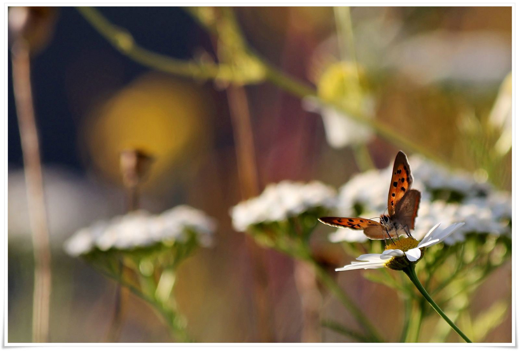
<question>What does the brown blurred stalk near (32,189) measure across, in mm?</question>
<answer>The physical width of the brown blurred stalk near (32,189) comes out to 5 mm.</answer>
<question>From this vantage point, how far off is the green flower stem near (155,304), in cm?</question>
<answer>The green flower stem near (155,304) lies at roughly 21.8 cm from the camera.</answer>
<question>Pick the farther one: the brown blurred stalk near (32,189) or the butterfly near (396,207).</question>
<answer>Looking at the brown blurred stalk near (32,189) and the butterfly near (396,207), the one further back is the brown blurred stalk.</answer>
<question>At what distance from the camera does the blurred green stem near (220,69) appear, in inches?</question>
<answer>Along the camera's viewing axis, the blurred green stem near (220,69) is 9.0 in out.</answer>
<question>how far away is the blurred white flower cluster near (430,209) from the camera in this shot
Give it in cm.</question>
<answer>The camera is separated from the blurred white flower cluster near (430,209) by 19.4 cm.</answer>
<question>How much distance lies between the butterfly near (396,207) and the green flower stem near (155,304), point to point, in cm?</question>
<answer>The butterfly near (396,207) and the green flower stem near (155,304) sit about 8.6 cm from each other.</answer>
